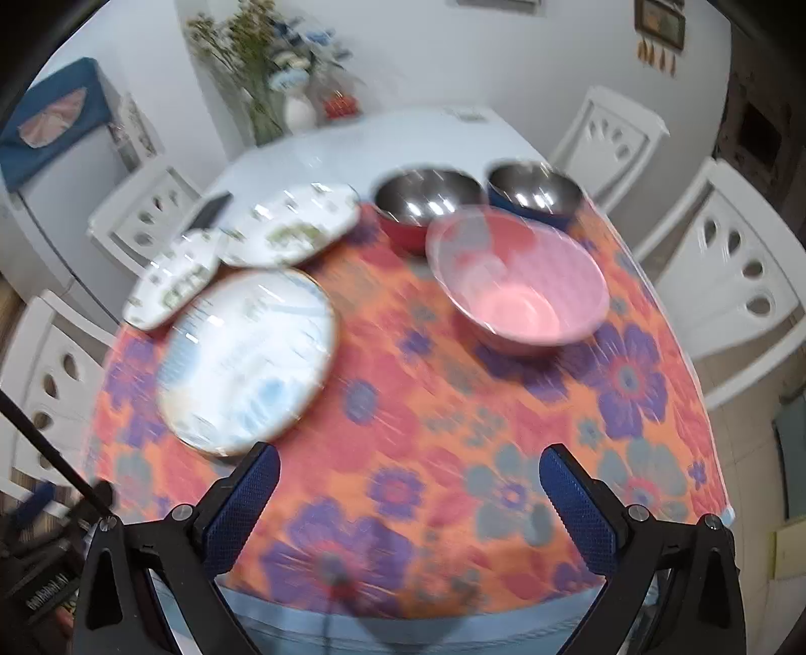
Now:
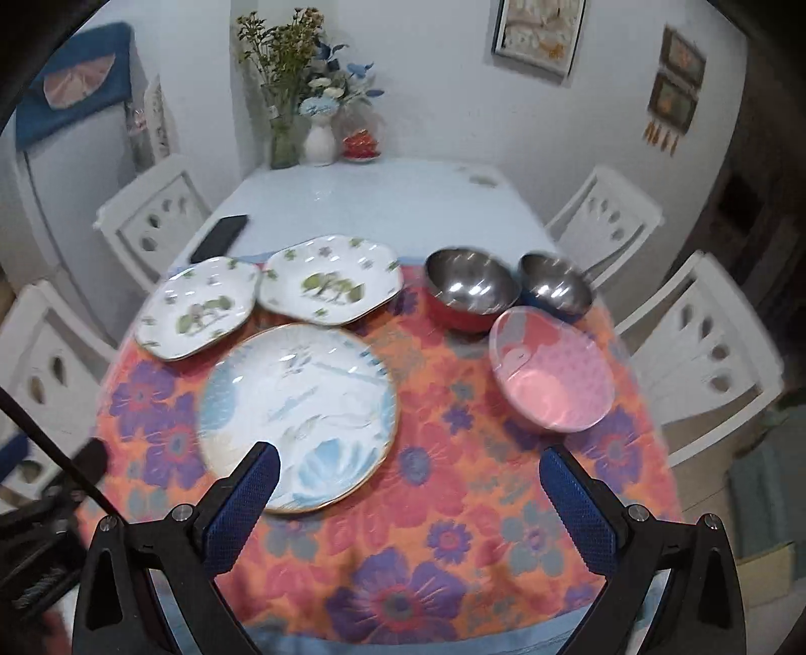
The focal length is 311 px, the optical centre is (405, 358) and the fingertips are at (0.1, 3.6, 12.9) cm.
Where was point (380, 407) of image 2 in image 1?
[324, 341]
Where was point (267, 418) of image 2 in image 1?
[220, 368]
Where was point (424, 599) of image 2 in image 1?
[362, 562]
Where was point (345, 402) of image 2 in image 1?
[291, 341]
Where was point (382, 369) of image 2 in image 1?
[328, 302]
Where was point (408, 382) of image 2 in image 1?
[359, 313]
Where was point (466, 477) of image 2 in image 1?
[421, 414]
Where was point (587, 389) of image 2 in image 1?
[578, 296]
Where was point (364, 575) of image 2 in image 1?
[297, 528]
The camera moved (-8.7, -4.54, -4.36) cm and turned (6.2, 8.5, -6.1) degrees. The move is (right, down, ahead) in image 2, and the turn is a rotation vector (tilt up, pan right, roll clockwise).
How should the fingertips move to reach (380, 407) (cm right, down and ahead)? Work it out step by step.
In image 1: (324, 341)
Lens distortion: small
With the camera's turn undone = (324, 341) rotated by (-6.2, -8.5, 6.1) degrees = (273, 363)
Shift in x = 273 − 380 = -107 px
Pixels from centre = 273 − 405 = -132 px
Depth = (focal length × move right − pixels from centre × move ahead) / shift = (311 × (-8.7) − (-132) × (-4.36)) / (-107) = (-2705.7 − 575.52) / (-107) = -3281.22 / (-107) = 30.7 cm
Right of the camera = (x − centre x) × depth / focal length = (380 − 405) × 30.7 / 311 = -2.5 cm
Down from the camera = (y − centre y) × depth / focal length = (407 − 358) × 30.7 / 311 = 4.8 cm
Offset = (right, down, depth) − fingertips = (-2.5, 4.8, 30.7) − (0.1, 3.6, 12.9) = (-2.6, 1.2, 17.8) cm
Between the fingers? no
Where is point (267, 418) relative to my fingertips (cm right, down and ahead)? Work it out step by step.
In image 1: (220, 368)
Lens distortion: too large to triangulate
Estimated depth ≈ 28.5 cm
Right of the camera ≈ -13.8 cm
Down from the camera ≈ 6.0 cm
Offset = (right, down, depth) − fingertips = (-13.8, 6.0, 28.5) − (0.1, 3.6, 12.9) = (-13.9, 2.4, 15.6) cm
Between the fingers? no
